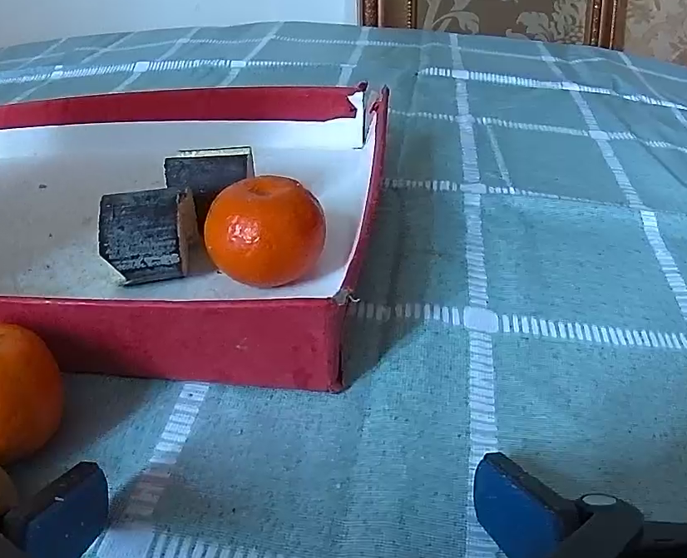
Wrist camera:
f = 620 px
If I'm looking through this camera, how far away is the spot at pixel <82, 85>, in cm?
47.4
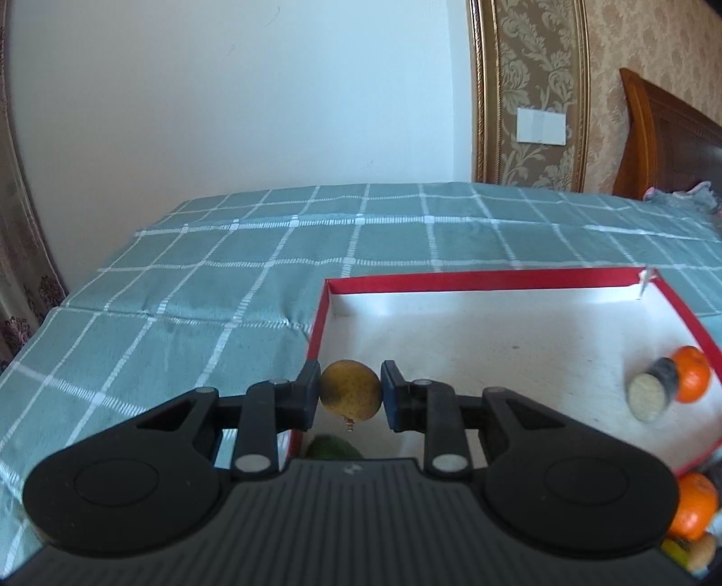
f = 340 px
If I'm looking through this camera, how far away is the spot at pixel <474, 40>, in cm?
56.0
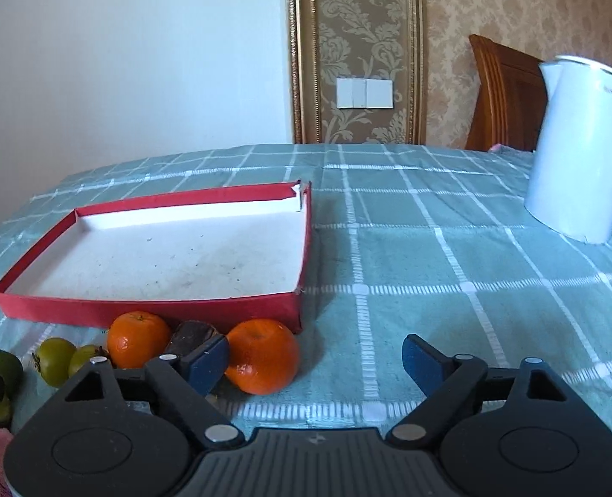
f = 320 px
If I'm looking through this camera, how far away is the spot at pixel <437, 104>, in cm?
93.0
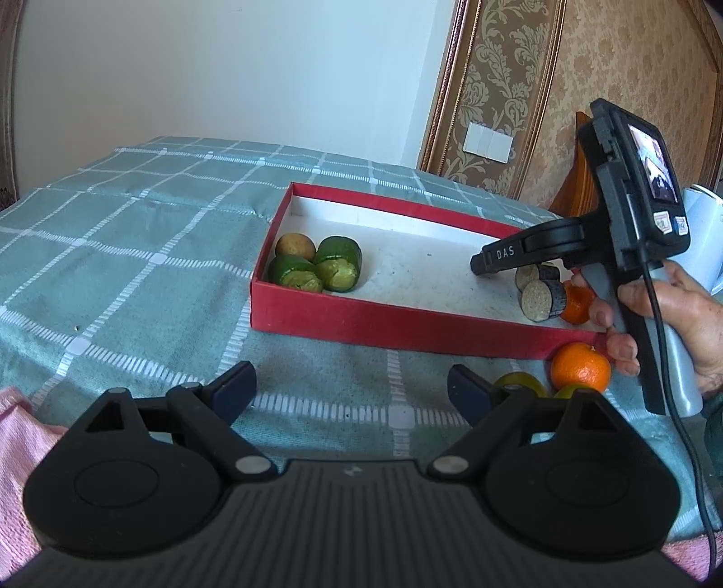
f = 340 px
If I'm looking through this camera, how far away is the spot at pixel <582, 484>, in cm?
4.5
